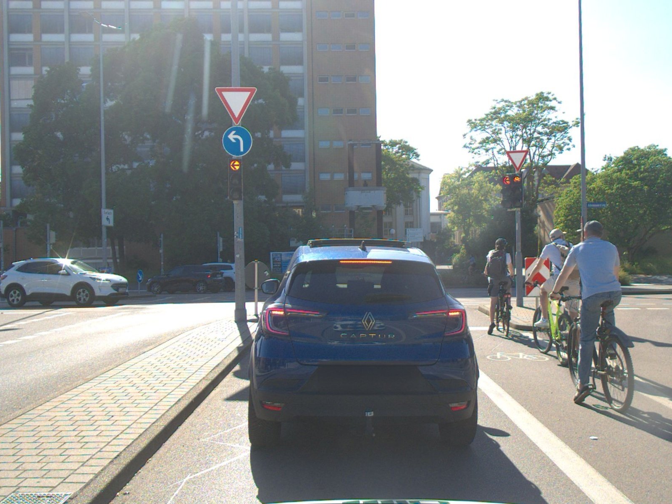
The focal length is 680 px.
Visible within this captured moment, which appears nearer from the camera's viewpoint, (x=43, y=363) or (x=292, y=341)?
(x=292, y=341)

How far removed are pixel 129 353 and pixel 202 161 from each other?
41.6 metres

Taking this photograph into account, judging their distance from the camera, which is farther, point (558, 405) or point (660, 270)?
point (660, 270)

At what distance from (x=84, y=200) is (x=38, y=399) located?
4827 centimetres

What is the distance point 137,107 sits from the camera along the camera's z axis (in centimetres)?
4990

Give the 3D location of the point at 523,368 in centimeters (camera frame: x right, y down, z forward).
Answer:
(248, 147, 890)

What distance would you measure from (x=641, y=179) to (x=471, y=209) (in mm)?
33205

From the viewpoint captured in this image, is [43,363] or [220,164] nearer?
[43,363]

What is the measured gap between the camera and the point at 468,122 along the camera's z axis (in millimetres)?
68431

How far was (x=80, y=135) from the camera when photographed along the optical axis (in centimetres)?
4966

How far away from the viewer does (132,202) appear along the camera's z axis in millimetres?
48918

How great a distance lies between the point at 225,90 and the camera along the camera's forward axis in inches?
544

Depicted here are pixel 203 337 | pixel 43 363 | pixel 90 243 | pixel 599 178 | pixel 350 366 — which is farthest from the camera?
pixel 90 243

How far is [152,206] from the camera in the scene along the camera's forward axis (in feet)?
164

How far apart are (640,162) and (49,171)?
4187 centimetres

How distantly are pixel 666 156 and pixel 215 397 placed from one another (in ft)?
138

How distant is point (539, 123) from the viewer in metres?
68.7

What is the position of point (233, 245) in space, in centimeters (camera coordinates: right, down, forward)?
(-798, -47, 5321)

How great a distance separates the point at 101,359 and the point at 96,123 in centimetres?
4603

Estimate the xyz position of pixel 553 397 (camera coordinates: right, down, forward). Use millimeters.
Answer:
(2324, 1481, 7183)

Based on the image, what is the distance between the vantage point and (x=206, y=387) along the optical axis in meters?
7.15

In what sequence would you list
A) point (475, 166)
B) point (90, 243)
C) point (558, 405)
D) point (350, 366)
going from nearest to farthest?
point (350, 366) → point (558, 405) → point (90, 243) → point (475, 166)

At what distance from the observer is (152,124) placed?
163 ft
